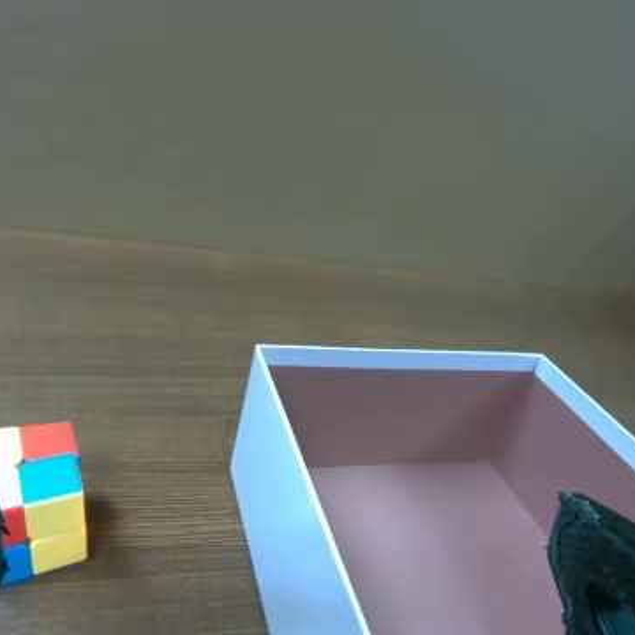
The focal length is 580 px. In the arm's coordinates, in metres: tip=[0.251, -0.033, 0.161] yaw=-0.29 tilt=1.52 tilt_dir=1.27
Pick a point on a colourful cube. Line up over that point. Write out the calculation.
Colourful cube: at (27, 500)
Going straight down, the gripper lands: below the picture
Error right in the picture ≈ -0.082 m
Error up in the picture ≈ 0.104 m
Picture right, in the arm's axes = (cos(yaw), sin(yaw)) = (cos(-0.29), sin(-0.29)) = (0.958, -0.286)
Picture up, in the arm's axes = (-sin(yaw), cos(yaw)) = (0.286, 0.958)
Move = error right * picture right + error up * picture up = -0.082 * (0.958, -0.286) + 0.104 * (0.286, 0.958) = (-0.049, 0.123) m
Target = tip + move = (0.251, -0.033) + (-0.049, 0.123) = (0.202, 0.090) m
Distance to move = sqrt((-0.049)^2 + 0.123^2) = 0.132 m
Already lined up (within 0.02 m)? 0.132 >= 0.02, so no
